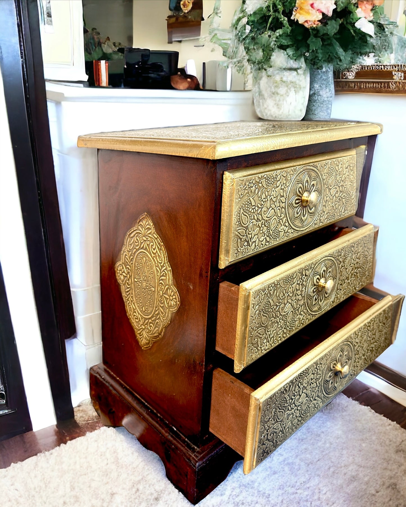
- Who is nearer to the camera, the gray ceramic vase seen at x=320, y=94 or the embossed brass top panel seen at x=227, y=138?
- the embossed brass top panel
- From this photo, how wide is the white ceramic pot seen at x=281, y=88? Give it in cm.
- approx. 13.0 cm
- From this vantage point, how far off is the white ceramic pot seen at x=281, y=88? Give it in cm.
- approx. 136.0 cm
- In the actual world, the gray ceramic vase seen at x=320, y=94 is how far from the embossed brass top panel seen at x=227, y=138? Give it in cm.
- approx. 51.1 cm
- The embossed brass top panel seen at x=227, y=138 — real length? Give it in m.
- approx. 0.572 m
